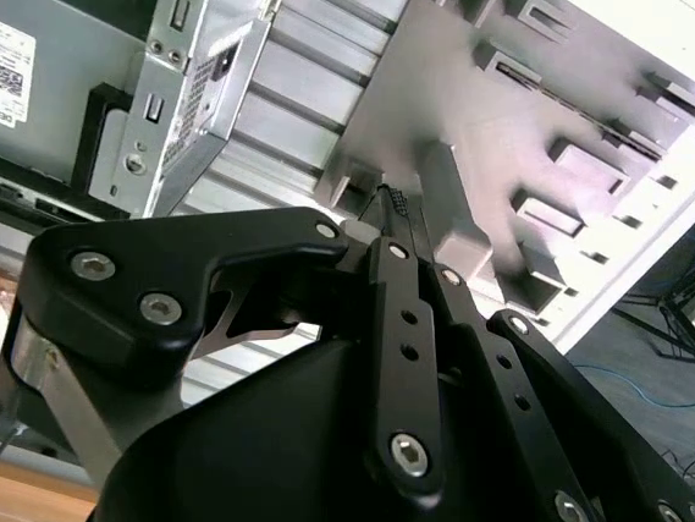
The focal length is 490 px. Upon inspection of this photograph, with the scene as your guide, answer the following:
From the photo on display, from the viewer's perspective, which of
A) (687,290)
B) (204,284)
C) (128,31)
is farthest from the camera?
(687,290)

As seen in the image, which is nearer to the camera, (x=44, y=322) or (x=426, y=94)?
(x=44, y=322)

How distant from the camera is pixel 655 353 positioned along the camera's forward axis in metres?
1.55

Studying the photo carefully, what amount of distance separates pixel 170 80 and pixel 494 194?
0.868ft

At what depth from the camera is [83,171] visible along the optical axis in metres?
0.21

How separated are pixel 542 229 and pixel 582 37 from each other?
0.473 ft

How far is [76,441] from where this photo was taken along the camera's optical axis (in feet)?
0.25

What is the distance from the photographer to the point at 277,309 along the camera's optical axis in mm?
119

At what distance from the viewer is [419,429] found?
0.232 ft

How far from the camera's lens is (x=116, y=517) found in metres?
0.05

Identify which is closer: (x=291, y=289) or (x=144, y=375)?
(x=144, y=375)

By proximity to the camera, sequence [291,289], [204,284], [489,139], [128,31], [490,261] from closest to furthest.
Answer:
[204,284], [291,289], [128,31], [489,139], [490,261]

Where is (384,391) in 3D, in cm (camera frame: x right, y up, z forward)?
(0.6, -2.0, 7.4)

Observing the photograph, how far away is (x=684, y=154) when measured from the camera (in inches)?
13.89

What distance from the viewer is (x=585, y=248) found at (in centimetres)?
40.2

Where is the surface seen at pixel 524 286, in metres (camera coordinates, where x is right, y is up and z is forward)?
(0.152, -0.022, 0.411)

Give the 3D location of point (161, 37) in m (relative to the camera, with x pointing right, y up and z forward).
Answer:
(-0.067, 0.081, 0.172)

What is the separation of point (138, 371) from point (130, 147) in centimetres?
15.0

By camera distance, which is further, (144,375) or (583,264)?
(583,264)

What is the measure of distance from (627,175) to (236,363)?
15.36 inches

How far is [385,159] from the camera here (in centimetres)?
36.4

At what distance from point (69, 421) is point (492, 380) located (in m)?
0.07
